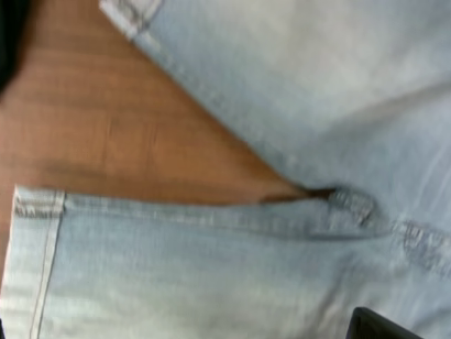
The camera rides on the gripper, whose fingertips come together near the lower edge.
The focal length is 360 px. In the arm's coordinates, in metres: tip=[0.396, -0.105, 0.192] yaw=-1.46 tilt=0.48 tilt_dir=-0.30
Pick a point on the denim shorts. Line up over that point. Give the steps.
Denim shorts: at (175, 301)
Spot straight below the gripper: (126, 234)
Gap right in the picture ≈ 0.042 m
Gap up in the picture ≈ -0.058 m
Picture right, in the arm's axes = (cos(yaw), sin(yaw)) = (cos(-1.46), sin(-1.46)) = (0.111, -0.994)
Picture up, in the arm's axes = (-sin(yaw), cos(yaw)) = (0.994, 0.111)
Move = gap right * picture right + gap up * picture up = 0.042 * (0.111, -0.994) + (-0.058) * (0.994, 0.111) = (-0.053, -0.048) m
New position = tip + move = (0.396, -0.105) + (-0.053, -0.048) = (0.343, -0.153) m
Length of the move = sqrt((-0.053)^2 + (-0.048)^2) = 0.072 m
Lined up to begin with (within 0.02 m)? 0.072 >= 0.02, so no
